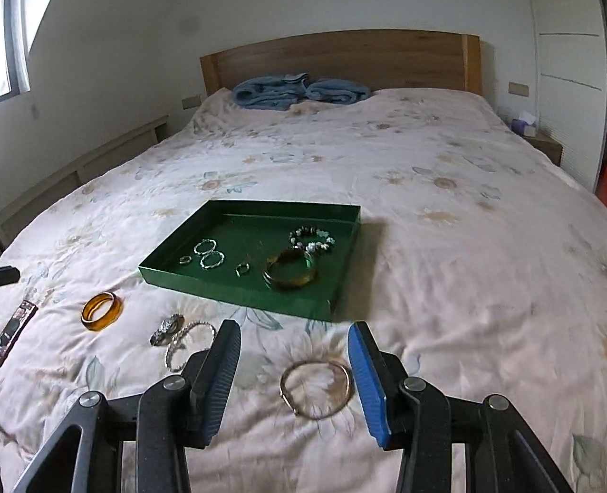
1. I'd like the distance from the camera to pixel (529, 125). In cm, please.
That's 124.9 centimeters.
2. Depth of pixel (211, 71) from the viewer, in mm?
Depth: 1725 millimeters.
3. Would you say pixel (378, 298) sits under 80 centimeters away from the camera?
yes
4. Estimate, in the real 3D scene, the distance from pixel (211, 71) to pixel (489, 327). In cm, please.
Straight line: 214.1 centimeters.
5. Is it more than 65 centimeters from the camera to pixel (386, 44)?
yes
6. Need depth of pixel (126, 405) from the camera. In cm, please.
I'd estimate 6.5 centimeters.
